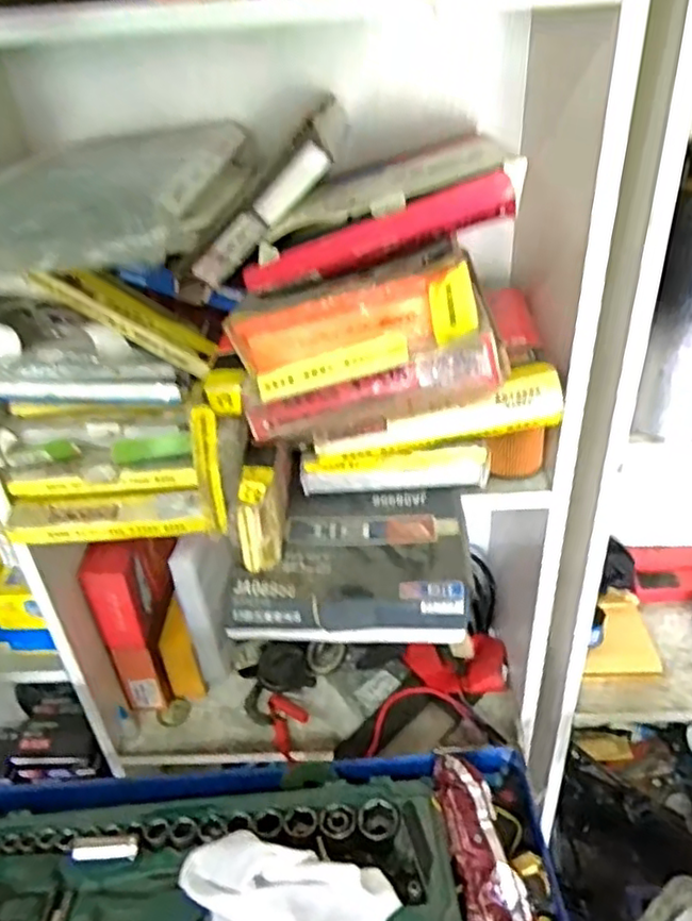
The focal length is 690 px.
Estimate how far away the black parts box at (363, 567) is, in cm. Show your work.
Edge pixels: (230, 576), (472, 576)
Actual size ~ 22.7 cm
Apparent size = 472 - 230 = 242 px
Depth = focal length * actual size / apparent size = 690 * 22.7 / 242 = 64.7 cm
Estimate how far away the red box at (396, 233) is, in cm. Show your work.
Edge pixels: (245, 282), (515, 190)
Actual size ~ 23.5 cm
Apparent size = sqrt((515 - 245)**2 + (282 - 190)**2) = 285 px
Depth = focal length * actual size / apparent size = 690 * 23.5 / 285 = 56.9 cm
